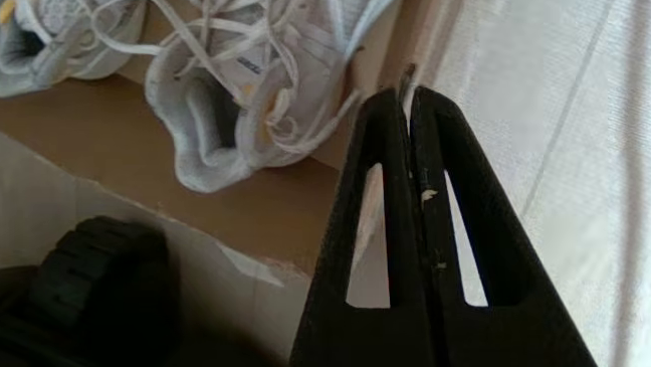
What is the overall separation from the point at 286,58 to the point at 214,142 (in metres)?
0.08

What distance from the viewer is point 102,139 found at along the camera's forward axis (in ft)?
1.50

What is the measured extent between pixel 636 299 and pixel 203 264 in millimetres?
382

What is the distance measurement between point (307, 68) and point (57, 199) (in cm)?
43.7

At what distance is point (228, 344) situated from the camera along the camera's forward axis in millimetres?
659

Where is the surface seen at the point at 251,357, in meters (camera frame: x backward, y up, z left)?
(-0.655, -0.170, 0.072)

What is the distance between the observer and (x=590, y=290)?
0.47 meters

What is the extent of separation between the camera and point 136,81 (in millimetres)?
510

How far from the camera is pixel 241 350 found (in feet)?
2.15

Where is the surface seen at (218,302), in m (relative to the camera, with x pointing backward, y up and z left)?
(-0.647, -0.115, 0.104)

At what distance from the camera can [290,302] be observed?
0.61m

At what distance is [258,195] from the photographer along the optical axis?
44.0 cm

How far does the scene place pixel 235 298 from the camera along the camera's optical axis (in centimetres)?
63.7

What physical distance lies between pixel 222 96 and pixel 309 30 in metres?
0.07

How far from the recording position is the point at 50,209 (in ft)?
2.36

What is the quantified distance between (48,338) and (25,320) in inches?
1.62

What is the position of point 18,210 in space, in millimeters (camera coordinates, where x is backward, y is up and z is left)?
(-734, -29, 340)
